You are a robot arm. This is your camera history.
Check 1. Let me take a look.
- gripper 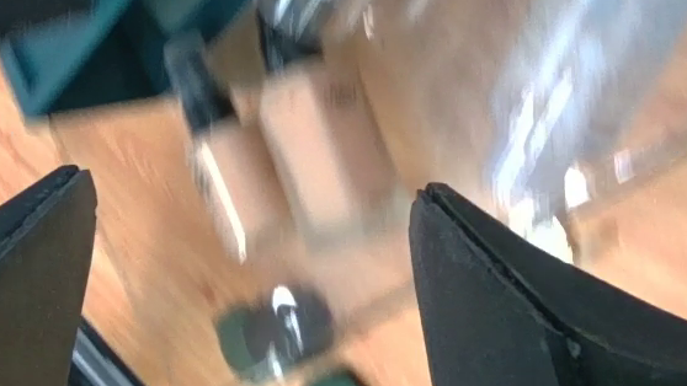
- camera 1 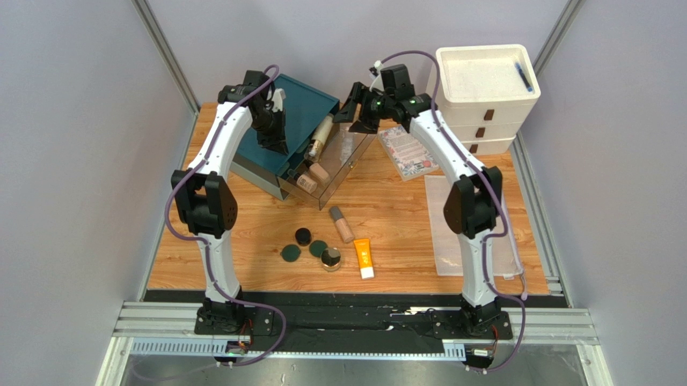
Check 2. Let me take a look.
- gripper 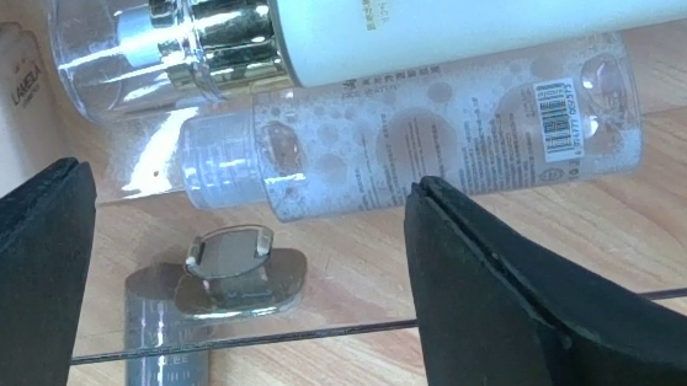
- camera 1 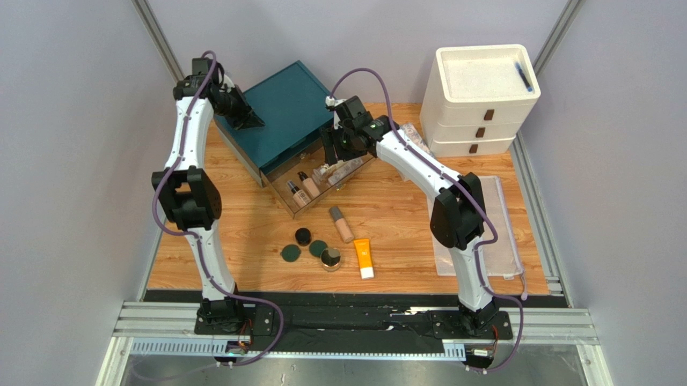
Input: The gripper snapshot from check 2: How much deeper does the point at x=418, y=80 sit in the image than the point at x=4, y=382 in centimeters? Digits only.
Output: 10.1
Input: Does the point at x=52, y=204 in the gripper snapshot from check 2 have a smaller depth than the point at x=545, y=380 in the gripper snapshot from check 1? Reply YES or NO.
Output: NO
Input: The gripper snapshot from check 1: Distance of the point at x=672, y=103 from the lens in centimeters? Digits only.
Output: 32.9
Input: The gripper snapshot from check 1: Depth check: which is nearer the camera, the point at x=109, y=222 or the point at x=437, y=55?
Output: point at x=437, y=55
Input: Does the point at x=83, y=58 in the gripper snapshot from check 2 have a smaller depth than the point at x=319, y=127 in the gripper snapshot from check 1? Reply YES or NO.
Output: YES
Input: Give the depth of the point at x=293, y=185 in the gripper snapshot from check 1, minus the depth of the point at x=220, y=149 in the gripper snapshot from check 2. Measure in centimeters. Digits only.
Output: 10.4
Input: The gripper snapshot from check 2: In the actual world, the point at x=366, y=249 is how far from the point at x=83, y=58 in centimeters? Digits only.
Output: 13.8
